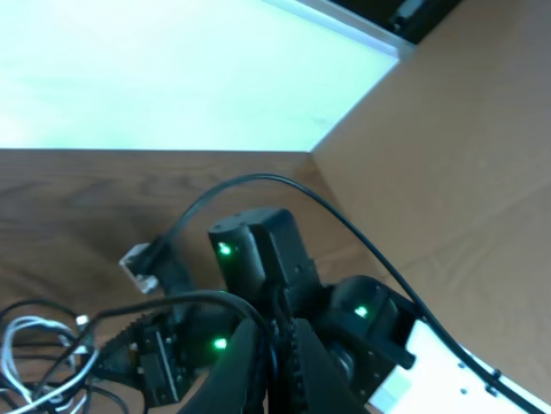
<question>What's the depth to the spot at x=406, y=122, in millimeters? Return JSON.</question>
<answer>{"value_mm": 882}</answer>
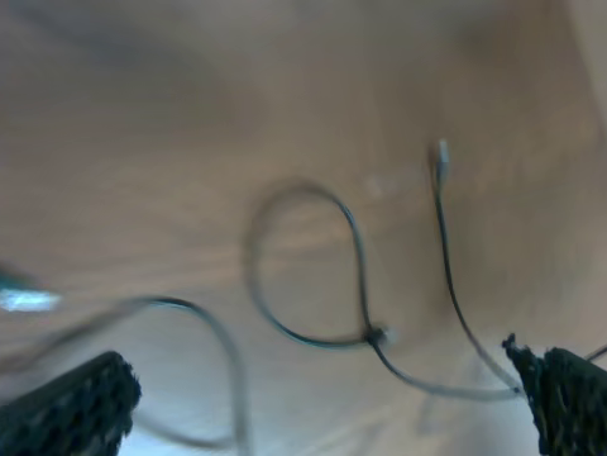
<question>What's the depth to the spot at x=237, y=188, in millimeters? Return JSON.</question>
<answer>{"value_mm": 366}</answer>
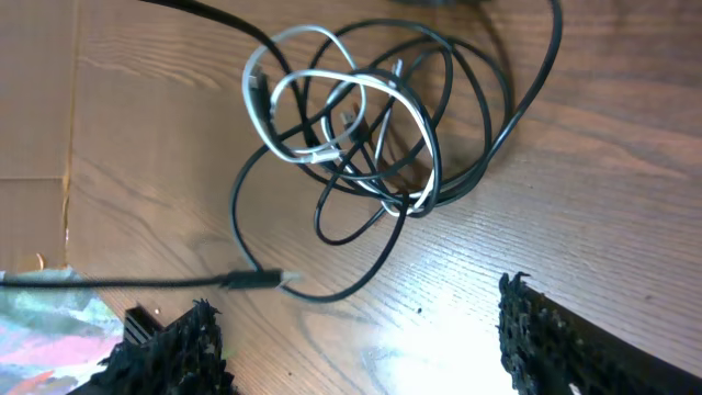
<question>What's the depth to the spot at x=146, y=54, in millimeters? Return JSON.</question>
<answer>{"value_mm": 561}</answer>
